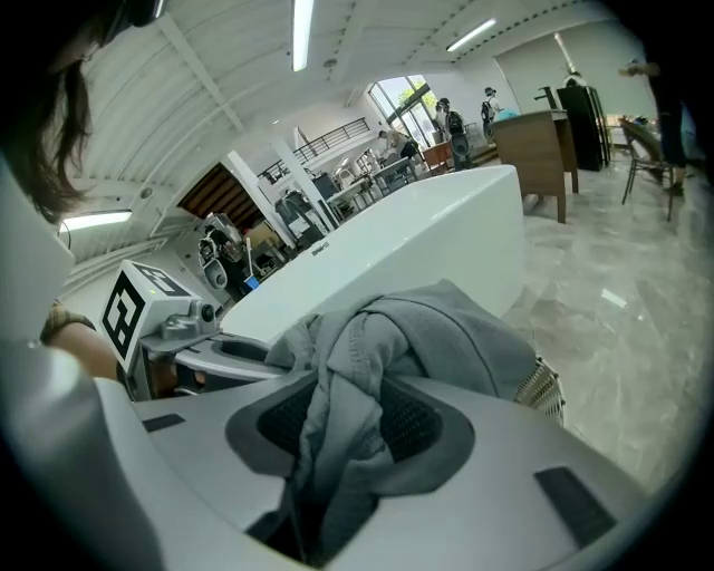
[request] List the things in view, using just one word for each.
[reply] Garment, bathtub, gripper, cube, basket, desk, chair, people, lights, railing, window, floor
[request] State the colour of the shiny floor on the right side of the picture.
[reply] The shiny floor is light grey.
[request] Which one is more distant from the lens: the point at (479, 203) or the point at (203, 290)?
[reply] the point at (203, 290)
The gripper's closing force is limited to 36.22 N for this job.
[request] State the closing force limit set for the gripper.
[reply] The gripper's closing force limit is 36.22 N.
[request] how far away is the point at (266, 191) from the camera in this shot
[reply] around 131.5 in
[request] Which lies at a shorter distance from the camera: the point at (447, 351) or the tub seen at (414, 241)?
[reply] the point at (447, 351)
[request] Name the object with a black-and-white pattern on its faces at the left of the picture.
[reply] A cube with printed markers
